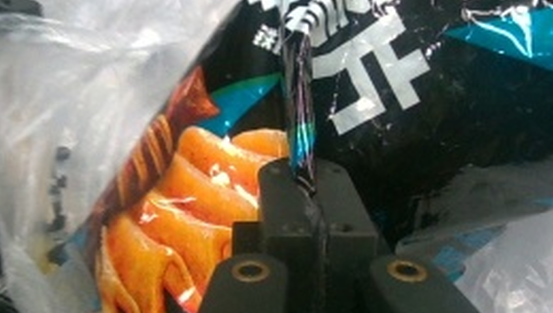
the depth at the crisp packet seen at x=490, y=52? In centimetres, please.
9.8
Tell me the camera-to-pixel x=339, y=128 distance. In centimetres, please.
11.3
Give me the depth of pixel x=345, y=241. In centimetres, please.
7.7
